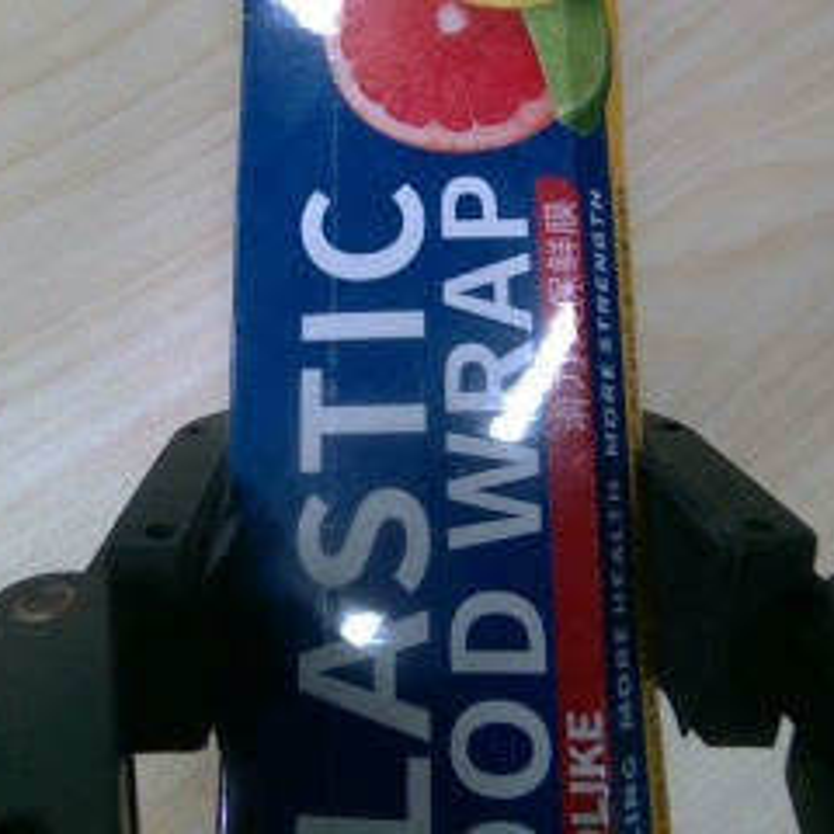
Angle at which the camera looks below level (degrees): 80 deg
